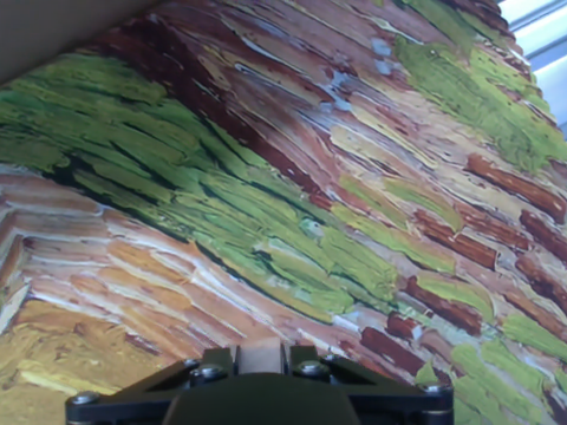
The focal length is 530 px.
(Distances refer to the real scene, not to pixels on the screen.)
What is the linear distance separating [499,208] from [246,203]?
5.13 inches

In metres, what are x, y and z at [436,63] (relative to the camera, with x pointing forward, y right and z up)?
(0.277, 0.079, 0.077)

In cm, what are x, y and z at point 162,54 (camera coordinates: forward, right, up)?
(27.1, -6.2, 8.1)

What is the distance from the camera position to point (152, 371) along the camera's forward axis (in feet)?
0.900

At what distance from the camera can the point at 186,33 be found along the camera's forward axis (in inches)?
10.67

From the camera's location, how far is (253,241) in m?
0.276

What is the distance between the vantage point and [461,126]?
27.8cm

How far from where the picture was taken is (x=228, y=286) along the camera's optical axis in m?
0.276

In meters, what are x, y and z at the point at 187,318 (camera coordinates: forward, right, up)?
(0.275, -0.050, -0.055)

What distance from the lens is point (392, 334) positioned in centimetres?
27.7

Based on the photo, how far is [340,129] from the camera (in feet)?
0.907

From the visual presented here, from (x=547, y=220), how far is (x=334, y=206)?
10.9 centimetres

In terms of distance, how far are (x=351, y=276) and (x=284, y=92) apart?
101 millimetres

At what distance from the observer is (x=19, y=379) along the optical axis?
0.895ft

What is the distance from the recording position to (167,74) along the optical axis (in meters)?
0.272

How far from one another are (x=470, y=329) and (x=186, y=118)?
183mm

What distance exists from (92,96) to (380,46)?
15.0 cm

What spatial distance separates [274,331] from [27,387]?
0.426 ft
